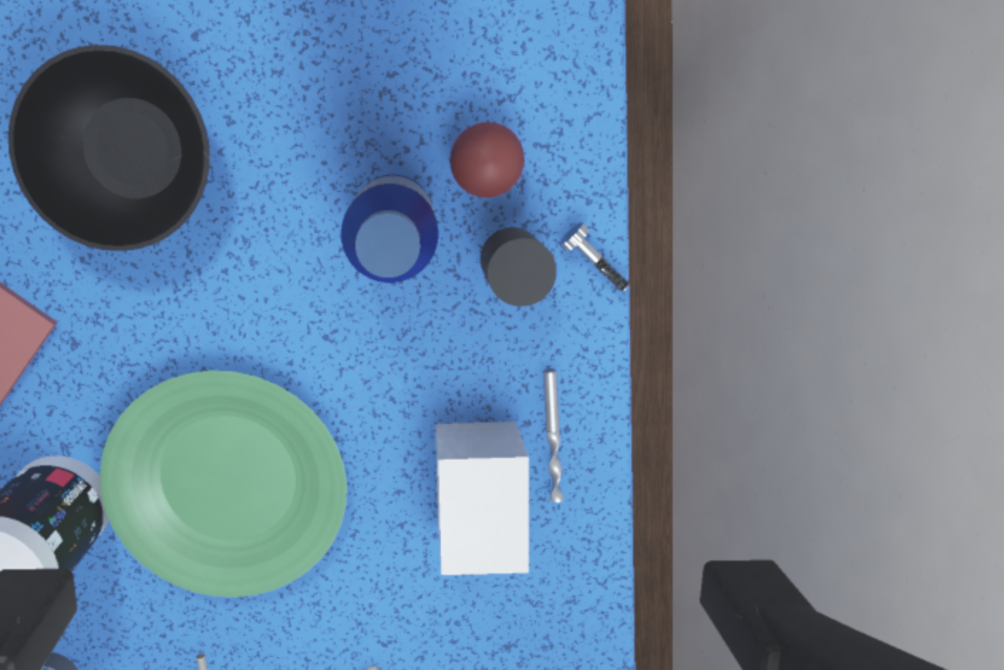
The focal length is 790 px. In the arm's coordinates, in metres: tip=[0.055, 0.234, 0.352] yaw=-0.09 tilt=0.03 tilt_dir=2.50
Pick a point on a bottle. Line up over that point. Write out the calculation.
Bottle: pixel (390, 229)
Where the gripper would land: (403, 260)
Gap right in the picture ≈ -0.006 m
Gap up in the picture ≈ 0.013 m
Picture right, in the arm's axes = (cos(yaw), sin(yaw)) = (cos(-0.09), sin(-0.09)) = (0.996, -0.090)
Picture up, in the arm's axes = (-sin(yaw), cos(yaw)) = (0.090, 0.996)
Move = gap right * picture right + gap up * picture up = -0.006 * (0.996, -0.090) + 0.013 * (0.090, 0.996) = (-0.005, 0.013) m
Goal = tip + move = (0.055, 0.234) + (-0.005, 0.013) = (0.050, 0.247) m
Length of the move = sqrt((-0.005)^2 + 0.013^2) = 0.014 m
Lined up already (within 0.02 m)? 0.014 < 0.02, so yes
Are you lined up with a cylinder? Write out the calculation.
Cylinder: pixel (518, 266)
Where the gripper would land: (403, 260)
Gap right in the picture ≈ 0.064 m
Gap up in the picture ≈ -0.016 m
Picture right, in the arm's axes = (cos(yaw), sin(yaw)) = (cos(-0.09), sin(-0.09)) = (0.996, -0.090)
Picture up, in the arm's axes = (-sin(yaw), cos(yaw)) = (0.090, 0.996)
Move = gap right * picture right + gap up * picture up = 0.064 * (0.996, -0.090) + (-0.016) * (0.090, 0.996) = (0.062, -0.022) m
Goal = tip + move = (0.055, 0.234) + (0.062, -0.022) = (0.117, 0.212) m
Length of the move = sqrt(0.062^2 + (-0.022)^2) = 0.066 m
Lined up (within 0.02 m)? 0.066 >= 0.02, so no
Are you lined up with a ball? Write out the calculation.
Ball: pixel (487, 160)
Where the gripper would land: (403, 260)
Gap right in the picture ≈ 0.045 m
Gap up in the picture ≈ 0.041 m
Picture right, in the arm's axes = (cos(yaw), sin(yaw)) = (cos(-0.09), sin(-0.09)) = (0.996, -0.090)
Picture up, in the arm's axes = (-sin(yaw), cos(yaw)) = (0.090, 0.996)
Move = gap right * picture right + gap up * picture up = 0.045 * (0.996, -0.090) + 0.041 * (0.090, 0.996) = (0.049, 0.037) m
Goal = tip + move = (0.055, 0.234) + (0.049, 0.037) = (0.104, 0.271) m
Length of the move = sqrt(0.049^2 + 0.037^2) = 0.061 m
Lined up (within 0.02 m)? 0.061 >= 0.02, so no
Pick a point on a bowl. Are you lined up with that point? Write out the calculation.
Bowl: pixel (108, 147)
Where the gripper would land: (403, 260)
Gap right in the picture ≈ -0.176 m
Gap up in the picture ≈ 0.048 m
Picture right, in the arm's axes = (cos(yaw), sin(yaw)) = (cos(-0.09), sin(-0.09)) = (0.996, -0.090)
Picture up, in the arm's axes = (-sin(yaw), cos(yaw)) = (0.090, 0.996)
Move = gap right * picture right + gap up * picture up = -0.176 * (0.996, -0.090) + 0.048 * (0.090, 0.996) = (-0.171, 0.064) m
Goal = tip + move = (0.055, 0.234) + (-0.171, 0.064) = (-0.116, 0.298) m
Length of the move = sqrt((-0.171)^2 + 0.064^2) = 0.183 m
Lined up (within 0.02 m)? 0.183 >= 0.02, so no
